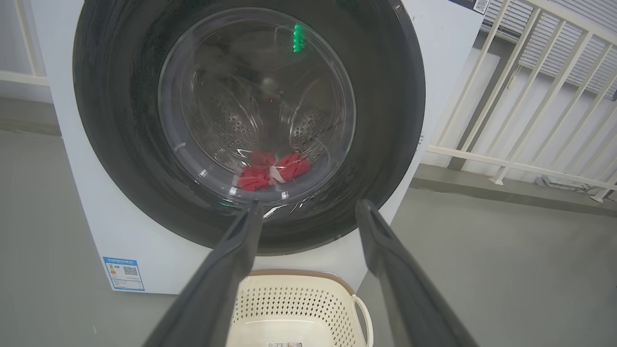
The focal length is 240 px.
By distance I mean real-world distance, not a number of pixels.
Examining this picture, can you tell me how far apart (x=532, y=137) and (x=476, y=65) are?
0.67 m

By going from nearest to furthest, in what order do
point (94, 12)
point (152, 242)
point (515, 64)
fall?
1. point (94, 12)
2. point (152, 242)
3. point (515, 64)

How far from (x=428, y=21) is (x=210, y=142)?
40.2 cm

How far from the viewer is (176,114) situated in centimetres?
38.3

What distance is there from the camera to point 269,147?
47.2 centimetres

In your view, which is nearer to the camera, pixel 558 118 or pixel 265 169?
pixel 265 169

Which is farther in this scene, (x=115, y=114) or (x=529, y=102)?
(x=529, y=102)

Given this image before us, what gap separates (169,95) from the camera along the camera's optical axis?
355mm

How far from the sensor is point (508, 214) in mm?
1371

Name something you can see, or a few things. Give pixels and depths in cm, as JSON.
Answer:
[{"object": "door", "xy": [120, 168], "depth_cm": 35.0}]

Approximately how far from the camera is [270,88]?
40.3 centimetres

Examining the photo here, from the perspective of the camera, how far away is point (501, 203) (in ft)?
4.90

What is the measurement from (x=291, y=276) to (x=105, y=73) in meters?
0.49

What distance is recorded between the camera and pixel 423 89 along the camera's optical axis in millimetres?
317

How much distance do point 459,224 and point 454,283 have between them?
456 mm

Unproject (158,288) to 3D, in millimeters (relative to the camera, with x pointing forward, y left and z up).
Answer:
(539, 356, -241)

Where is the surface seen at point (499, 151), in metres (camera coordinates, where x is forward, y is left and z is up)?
(1.538, -1.275, 0.239)

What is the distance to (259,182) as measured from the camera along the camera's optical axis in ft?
1.55
